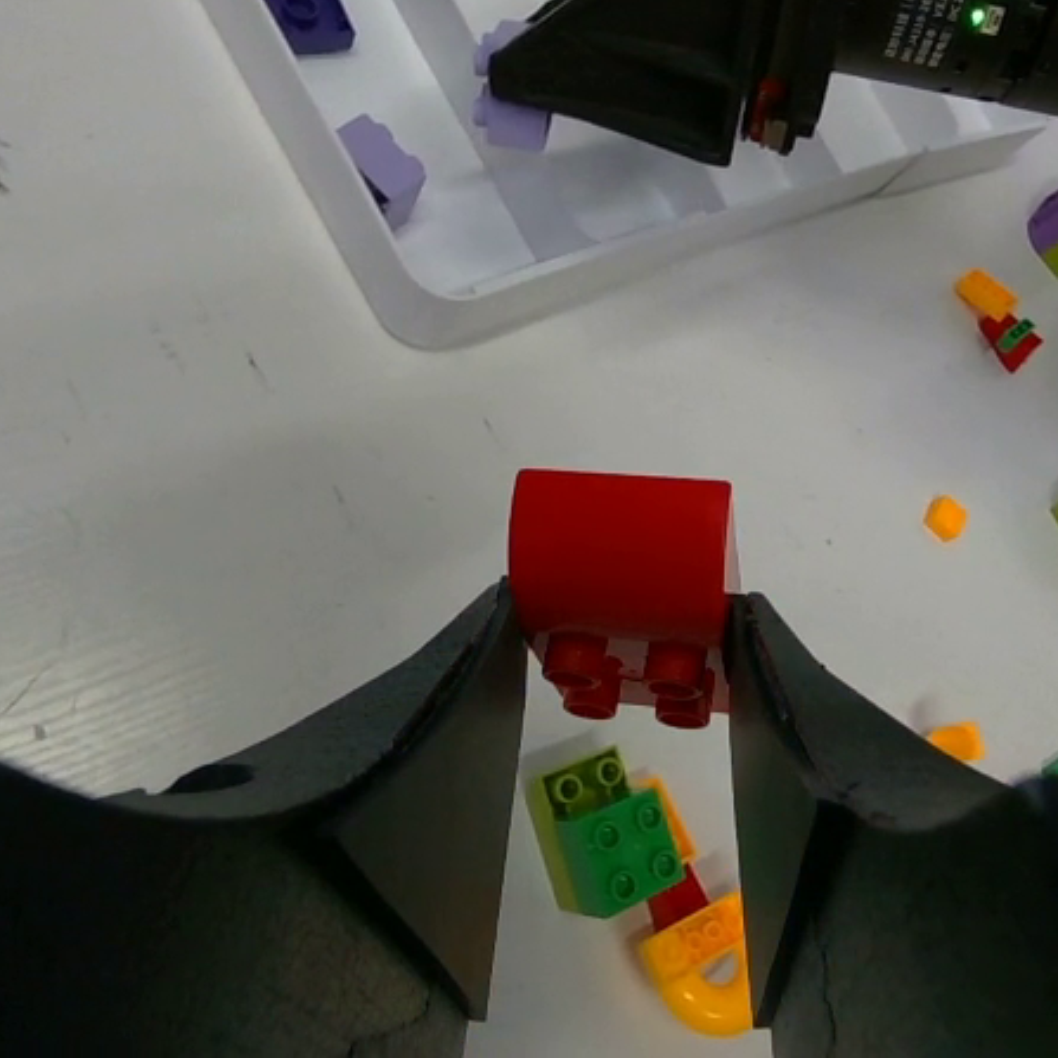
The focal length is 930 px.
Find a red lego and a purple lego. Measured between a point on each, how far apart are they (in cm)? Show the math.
Red lego: at (623, 559), depth ≈ 13.1 cm
Purple lego: at (391, 171), depth ≈ 33.5 cm
Gap in the image plane ≈ 15.7 cm
Depth gap = 33.5 - 13.1 = 20.4 cm
Distance = sqrt(gap in the image plane^2 + depth gap^2) = sqrt(15.7^2 + 20.4^2) = 25.7 cm
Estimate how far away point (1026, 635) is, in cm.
46.9
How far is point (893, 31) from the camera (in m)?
0.257
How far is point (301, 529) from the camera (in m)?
0.316
